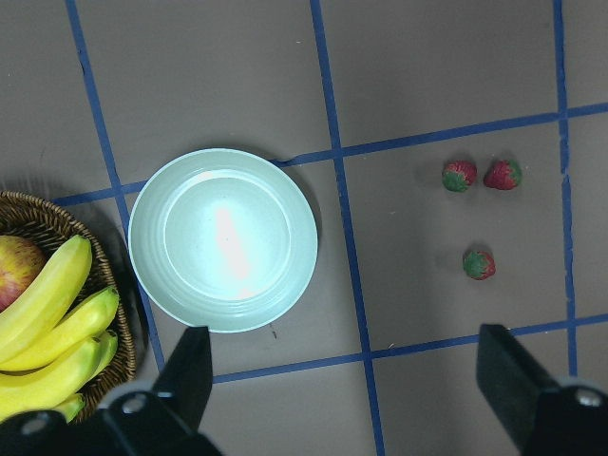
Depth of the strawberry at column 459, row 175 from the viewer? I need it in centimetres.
Around 44 centimetres.
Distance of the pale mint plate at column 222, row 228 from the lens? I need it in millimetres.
It's about 476 millimetres away.
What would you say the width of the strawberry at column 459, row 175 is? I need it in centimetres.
Around 3 centimetres, I'd say.
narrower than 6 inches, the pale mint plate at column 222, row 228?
no
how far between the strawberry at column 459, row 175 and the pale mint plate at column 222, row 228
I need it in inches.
I get 10 inches.
